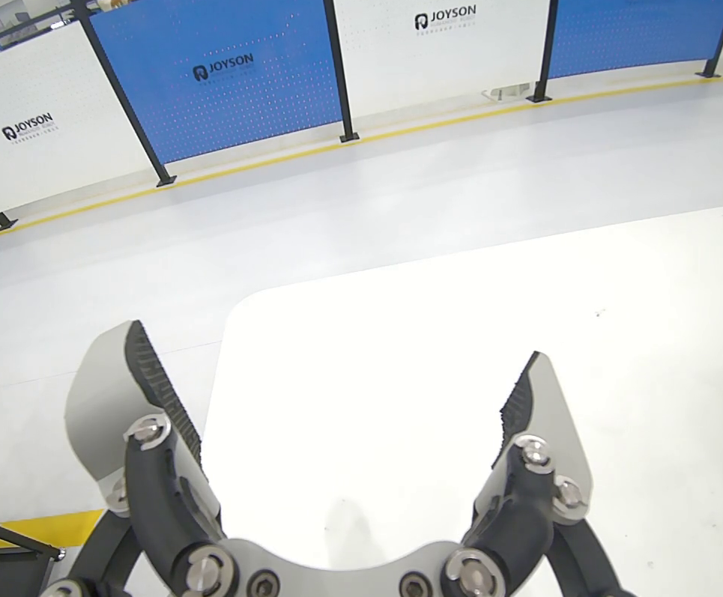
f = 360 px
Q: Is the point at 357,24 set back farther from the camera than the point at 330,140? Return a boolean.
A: False
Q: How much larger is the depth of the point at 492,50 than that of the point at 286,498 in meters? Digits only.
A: 2.31
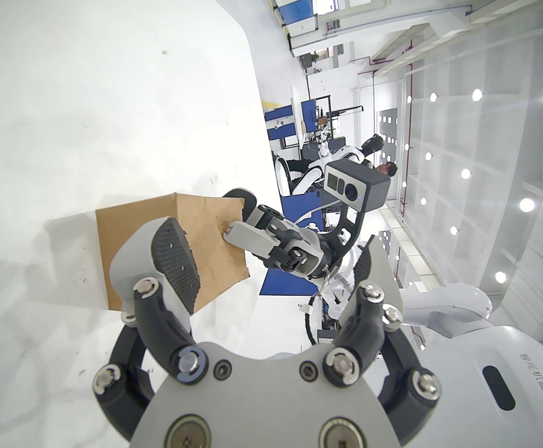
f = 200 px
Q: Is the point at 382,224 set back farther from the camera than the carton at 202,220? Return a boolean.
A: True
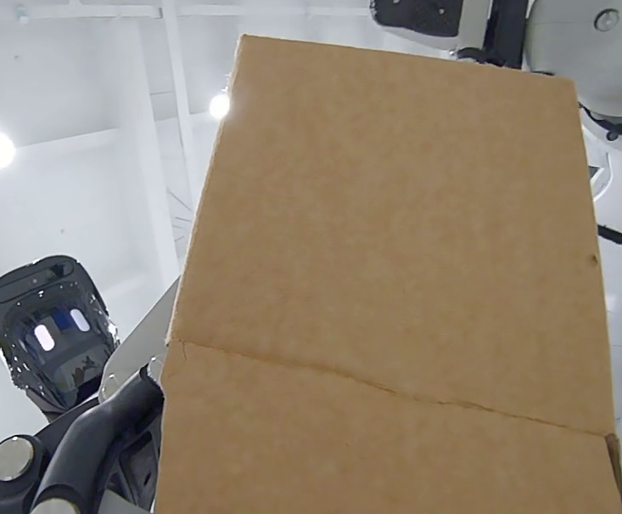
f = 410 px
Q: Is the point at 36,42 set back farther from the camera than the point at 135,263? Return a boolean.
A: False
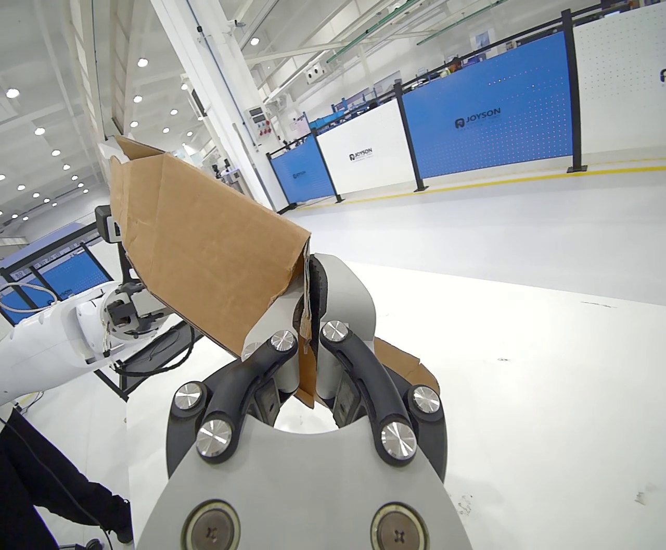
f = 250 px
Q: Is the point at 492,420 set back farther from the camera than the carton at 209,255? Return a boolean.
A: True
